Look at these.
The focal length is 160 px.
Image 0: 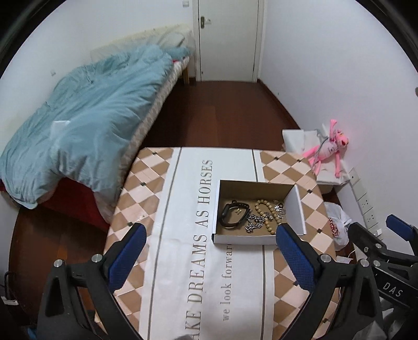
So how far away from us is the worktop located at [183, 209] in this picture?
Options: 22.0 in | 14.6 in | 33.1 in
14.6 in
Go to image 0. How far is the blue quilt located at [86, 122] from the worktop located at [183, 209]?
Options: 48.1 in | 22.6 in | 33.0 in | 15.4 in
15.4 in
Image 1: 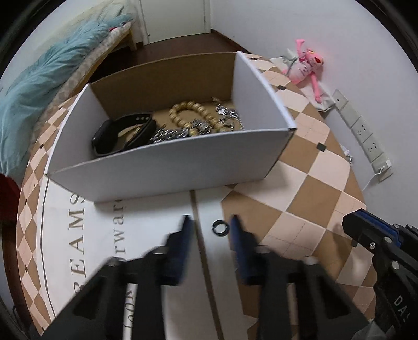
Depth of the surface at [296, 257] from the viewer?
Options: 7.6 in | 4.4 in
4.4 in
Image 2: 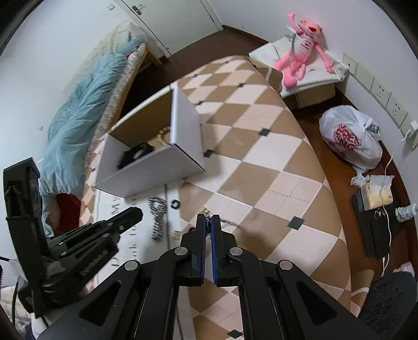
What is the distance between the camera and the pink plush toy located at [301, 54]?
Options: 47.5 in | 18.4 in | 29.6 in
18.4 in
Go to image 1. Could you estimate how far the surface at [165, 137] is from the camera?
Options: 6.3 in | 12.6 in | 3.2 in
6.3 in
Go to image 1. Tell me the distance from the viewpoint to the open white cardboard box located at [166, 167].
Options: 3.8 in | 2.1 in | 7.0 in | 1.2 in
3.8 in
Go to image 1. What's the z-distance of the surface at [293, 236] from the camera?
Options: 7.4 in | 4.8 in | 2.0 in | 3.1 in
4.8 in
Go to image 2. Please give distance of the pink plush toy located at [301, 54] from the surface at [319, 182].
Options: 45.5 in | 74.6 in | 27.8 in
27.8 in
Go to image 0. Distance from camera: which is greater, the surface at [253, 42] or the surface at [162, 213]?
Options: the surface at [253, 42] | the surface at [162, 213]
the surface at [253, 42]
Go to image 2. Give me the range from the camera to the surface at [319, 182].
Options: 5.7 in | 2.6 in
5.7 in
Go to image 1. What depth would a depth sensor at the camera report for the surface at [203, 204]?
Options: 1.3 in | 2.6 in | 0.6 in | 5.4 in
5.4 in
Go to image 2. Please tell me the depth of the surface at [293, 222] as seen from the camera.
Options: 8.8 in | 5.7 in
5.7 in
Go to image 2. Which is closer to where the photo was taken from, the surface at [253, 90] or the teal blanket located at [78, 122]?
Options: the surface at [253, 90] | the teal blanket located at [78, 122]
the surface at [253, 90]
